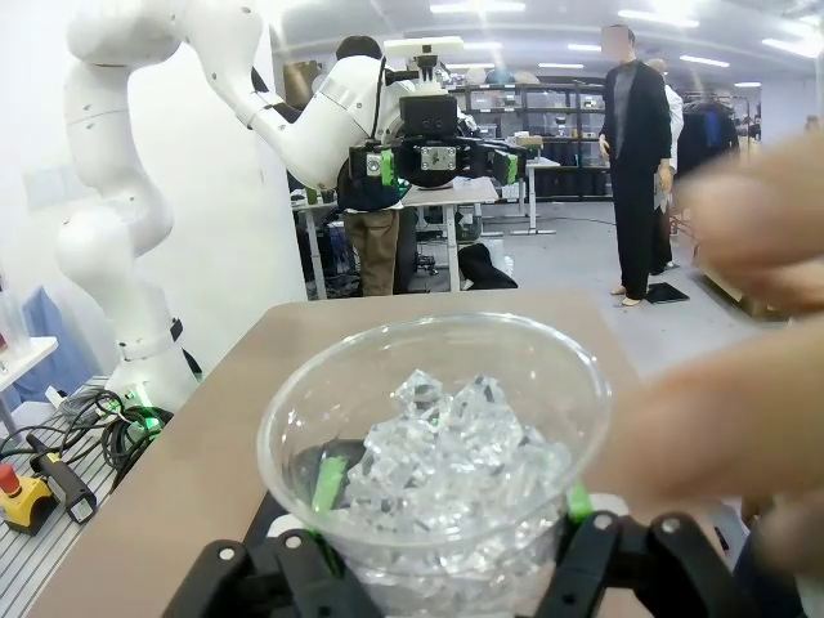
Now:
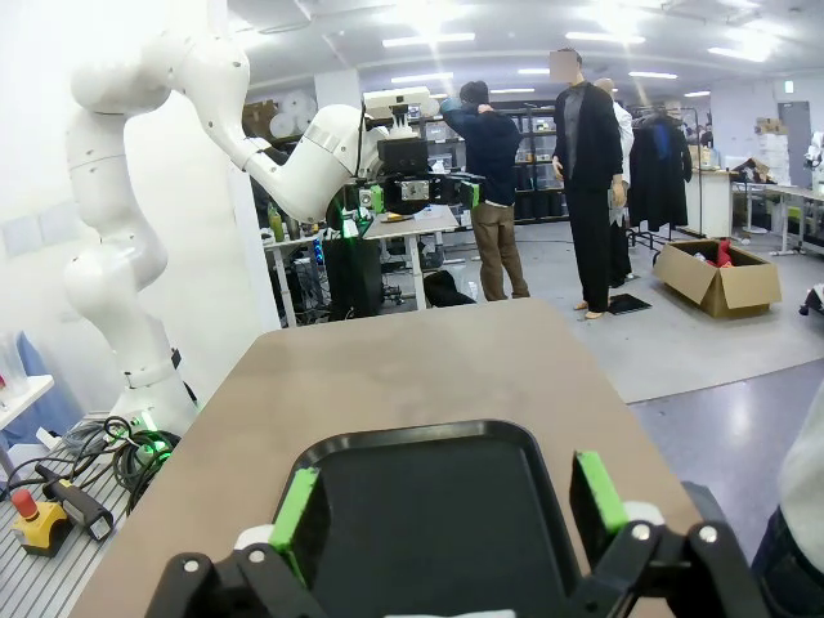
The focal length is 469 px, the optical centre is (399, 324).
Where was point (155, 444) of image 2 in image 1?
[146, 422]
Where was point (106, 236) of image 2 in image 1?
[105, 197]
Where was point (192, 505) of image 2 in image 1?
[161, 508]
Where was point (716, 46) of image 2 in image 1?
[770, 38]
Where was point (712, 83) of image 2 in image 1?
[763, 75]
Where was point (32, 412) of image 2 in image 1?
[47, 368]
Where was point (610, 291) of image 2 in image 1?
[650, 278]
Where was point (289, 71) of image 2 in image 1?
[332, 32]
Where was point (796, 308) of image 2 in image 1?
out of view
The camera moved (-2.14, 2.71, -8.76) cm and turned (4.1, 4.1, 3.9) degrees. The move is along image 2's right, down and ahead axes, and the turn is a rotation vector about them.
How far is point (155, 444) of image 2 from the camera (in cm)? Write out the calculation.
Match in image 1: (146, 422)
Lens distortion: too large to triangulate
Estimated depth ~ 74.1 cm
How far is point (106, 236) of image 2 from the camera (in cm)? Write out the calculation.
Match in image 1: (105, 197)
Lens distortion: too large to triangulate
Estimated depth ~ 70.1 cm
